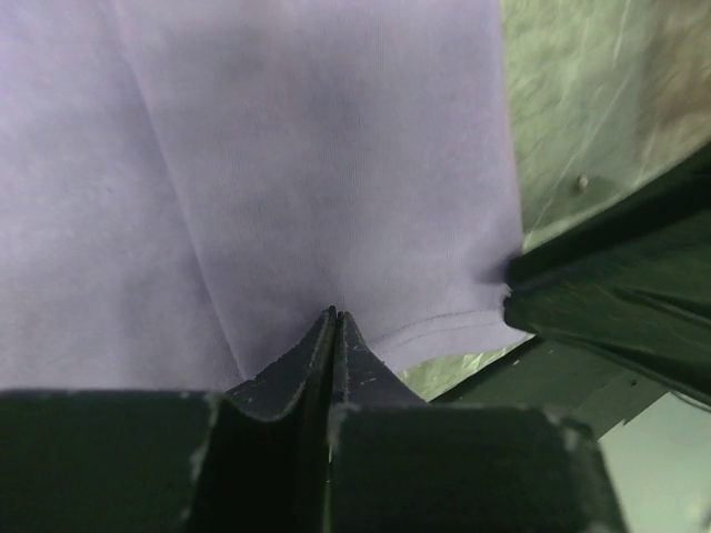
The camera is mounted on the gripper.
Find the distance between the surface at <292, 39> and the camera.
4.6 inches
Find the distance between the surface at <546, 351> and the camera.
9.2 inches
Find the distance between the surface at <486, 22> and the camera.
5.6 inches
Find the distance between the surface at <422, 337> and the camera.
6.9 inches
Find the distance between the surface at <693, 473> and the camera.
17.2 inches
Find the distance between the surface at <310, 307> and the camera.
5.8 inches
